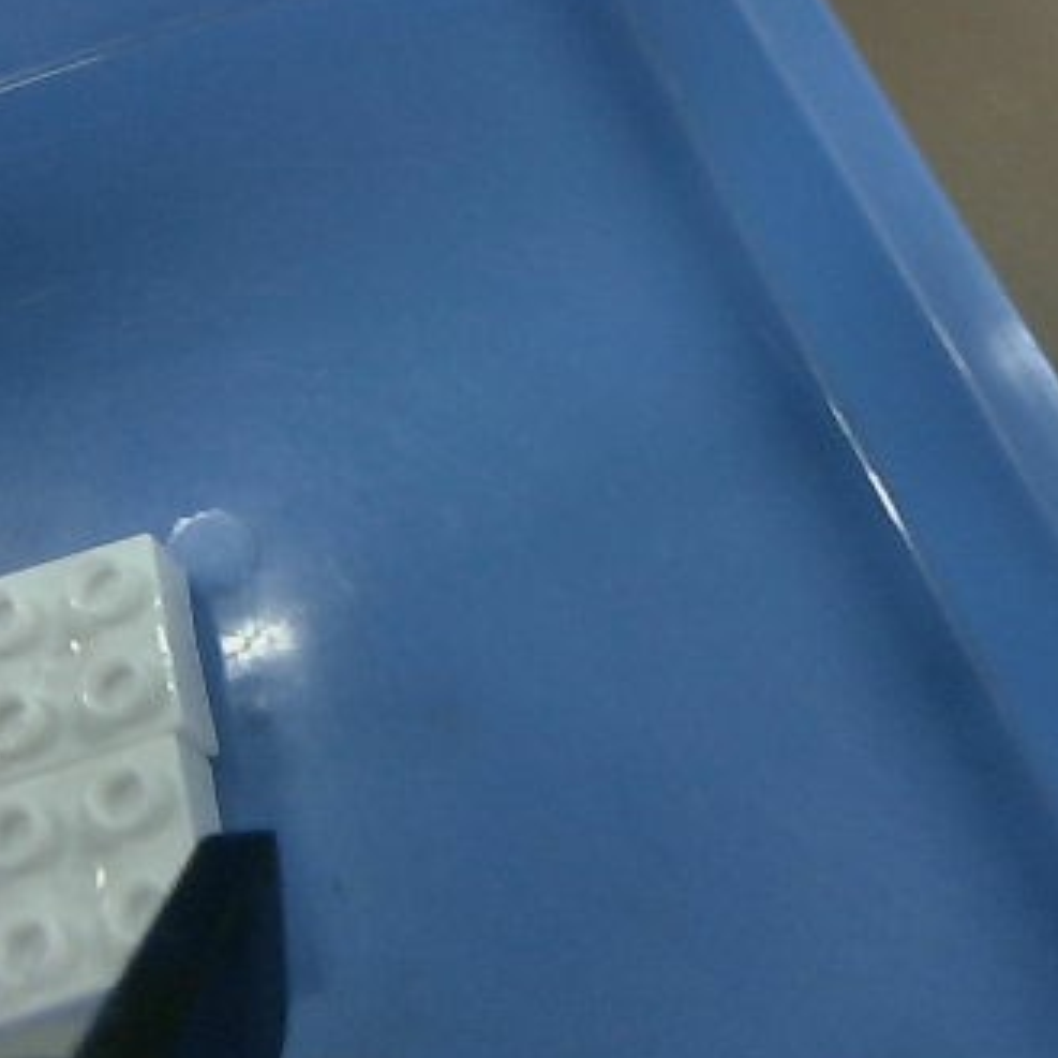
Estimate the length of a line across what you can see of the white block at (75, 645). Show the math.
True span ≈ 3.1 cm
Edge pixels: (62, 561), (92, 754)
Apparent span = √((92 - 62)² + (754 - 561)²) = 195 px
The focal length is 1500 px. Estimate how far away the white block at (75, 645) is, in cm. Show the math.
Distance = focal length · true span / apparent span = 1500 · 3.1 / 195 = 23.8 cm
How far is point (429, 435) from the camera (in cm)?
26.2
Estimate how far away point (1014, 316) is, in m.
0.232
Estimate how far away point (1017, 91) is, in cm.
29.5
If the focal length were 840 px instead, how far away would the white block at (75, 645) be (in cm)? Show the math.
Distance = focal length · true span / apparent span = 840 · 3.1 / 195 = 13.4 cm
